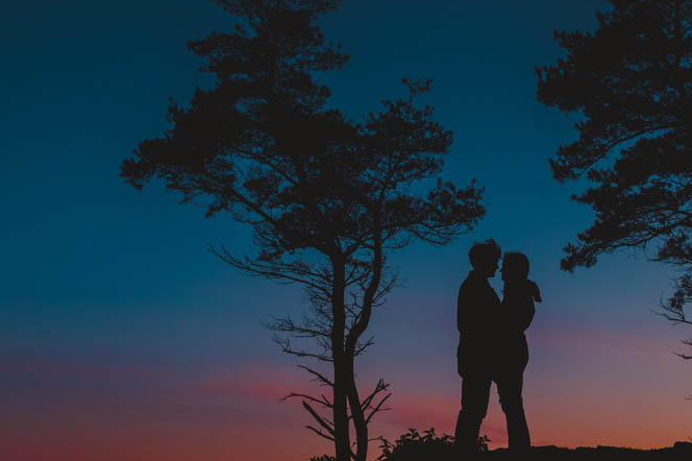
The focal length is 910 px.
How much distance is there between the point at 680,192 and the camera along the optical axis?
1787 cm

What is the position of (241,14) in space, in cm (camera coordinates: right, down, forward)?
(-224, -469, 1996)

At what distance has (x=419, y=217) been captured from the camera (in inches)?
762

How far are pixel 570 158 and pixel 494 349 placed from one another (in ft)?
32.7

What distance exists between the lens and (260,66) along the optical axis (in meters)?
19.8

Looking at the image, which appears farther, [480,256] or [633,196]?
[633,196]

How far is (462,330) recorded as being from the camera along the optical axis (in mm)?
9963

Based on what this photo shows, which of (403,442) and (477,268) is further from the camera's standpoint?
(403,442)

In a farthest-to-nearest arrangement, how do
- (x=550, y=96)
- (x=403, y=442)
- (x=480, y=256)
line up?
1. (x=550, y=96)
2. (x=403, y=442)
3. (x=480, y=256)

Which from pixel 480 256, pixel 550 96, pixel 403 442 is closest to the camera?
pixel 480 256

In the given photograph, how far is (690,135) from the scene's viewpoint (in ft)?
58.8

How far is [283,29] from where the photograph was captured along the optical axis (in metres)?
19.7

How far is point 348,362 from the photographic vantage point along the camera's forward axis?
18.7 m

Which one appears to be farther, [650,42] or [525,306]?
[650,42]

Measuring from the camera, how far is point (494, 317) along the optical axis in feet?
32.4

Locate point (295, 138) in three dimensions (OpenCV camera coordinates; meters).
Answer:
(-1.05, -1.96, 19.44)

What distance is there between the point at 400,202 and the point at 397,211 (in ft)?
0.62

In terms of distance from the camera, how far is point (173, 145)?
19.2 meters

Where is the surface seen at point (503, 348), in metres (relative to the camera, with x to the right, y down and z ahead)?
(1.73, 1.30, 9.84)

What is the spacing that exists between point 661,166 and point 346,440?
836 cm

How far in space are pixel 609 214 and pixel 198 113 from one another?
881 centimetres

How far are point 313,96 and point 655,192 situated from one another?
7534 mm

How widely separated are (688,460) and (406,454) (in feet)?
19.5
